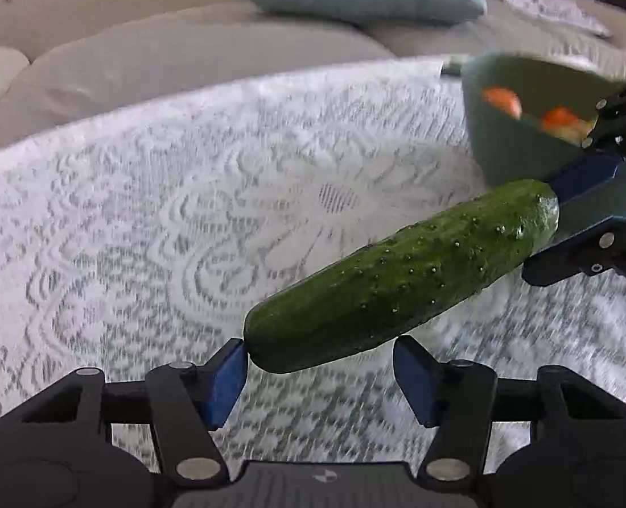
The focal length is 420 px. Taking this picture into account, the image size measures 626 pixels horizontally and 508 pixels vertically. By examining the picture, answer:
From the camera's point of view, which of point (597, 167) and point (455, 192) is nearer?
point (597, 167)

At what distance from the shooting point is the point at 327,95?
0.451m

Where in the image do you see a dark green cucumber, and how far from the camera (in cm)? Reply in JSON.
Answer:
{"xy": [403, 275], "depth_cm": 14.4}

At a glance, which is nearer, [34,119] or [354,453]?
[354,453]

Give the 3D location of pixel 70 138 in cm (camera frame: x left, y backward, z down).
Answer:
(27.7, -41.4, -12.9)

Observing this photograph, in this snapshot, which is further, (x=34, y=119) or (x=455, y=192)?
(x=34, y=119)

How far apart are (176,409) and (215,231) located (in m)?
0.209

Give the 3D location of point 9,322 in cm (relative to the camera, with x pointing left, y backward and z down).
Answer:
(19.8, -22.3, 4.6)

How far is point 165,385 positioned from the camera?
0.302 ft

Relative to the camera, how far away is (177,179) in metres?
0.333

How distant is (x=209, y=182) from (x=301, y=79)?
0.236 meters

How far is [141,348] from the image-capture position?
0.697 feet

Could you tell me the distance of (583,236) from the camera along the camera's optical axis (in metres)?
0.151

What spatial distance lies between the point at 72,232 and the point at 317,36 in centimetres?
53.2

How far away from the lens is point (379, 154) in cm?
35.1

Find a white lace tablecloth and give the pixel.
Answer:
(152,207)

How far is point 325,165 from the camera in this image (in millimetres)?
338

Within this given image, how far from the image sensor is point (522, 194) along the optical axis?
156 mm

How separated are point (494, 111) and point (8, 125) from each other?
0.635m
